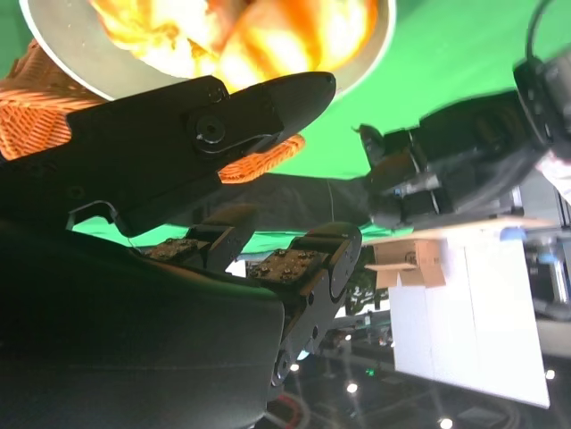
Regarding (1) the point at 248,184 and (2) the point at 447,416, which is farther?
(2) the point at 447,416

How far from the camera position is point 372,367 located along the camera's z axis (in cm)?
570.9

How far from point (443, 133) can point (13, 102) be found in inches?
12.67

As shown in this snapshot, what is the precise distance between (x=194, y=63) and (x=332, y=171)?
564mm

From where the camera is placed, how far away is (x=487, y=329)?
2.245 meters

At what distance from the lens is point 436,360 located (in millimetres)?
2537

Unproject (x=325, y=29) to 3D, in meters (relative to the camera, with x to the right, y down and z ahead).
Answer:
(0.019, -0.100, 0.187)

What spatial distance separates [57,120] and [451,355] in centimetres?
273.1

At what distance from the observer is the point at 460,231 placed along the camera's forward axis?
6.645 ft

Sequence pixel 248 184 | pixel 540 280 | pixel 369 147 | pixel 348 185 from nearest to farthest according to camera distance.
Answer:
pixel 369 147, pixel 248 184, pixel 348 185, pixel 540 280

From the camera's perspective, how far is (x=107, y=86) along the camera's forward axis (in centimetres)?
23.3

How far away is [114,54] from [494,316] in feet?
8.418

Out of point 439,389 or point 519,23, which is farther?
point 439,389

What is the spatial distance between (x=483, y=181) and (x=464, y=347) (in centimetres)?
254.1

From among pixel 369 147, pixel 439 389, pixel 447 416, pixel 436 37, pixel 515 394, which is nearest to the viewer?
pixel 369 147

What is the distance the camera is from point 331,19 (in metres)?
0.184

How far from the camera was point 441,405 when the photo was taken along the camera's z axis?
4.693 meters

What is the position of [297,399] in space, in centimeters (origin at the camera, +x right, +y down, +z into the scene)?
(11.9, 297.1, 551.1)

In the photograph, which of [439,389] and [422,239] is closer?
[422,239]

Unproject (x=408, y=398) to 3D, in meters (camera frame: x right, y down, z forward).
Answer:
(1.737, 2.715, 5.046)

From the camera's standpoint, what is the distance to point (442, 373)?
250.4 centimetres

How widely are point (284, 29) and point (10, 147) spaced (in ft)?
1.013

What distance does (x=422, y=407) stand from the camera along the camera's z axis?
4702mm
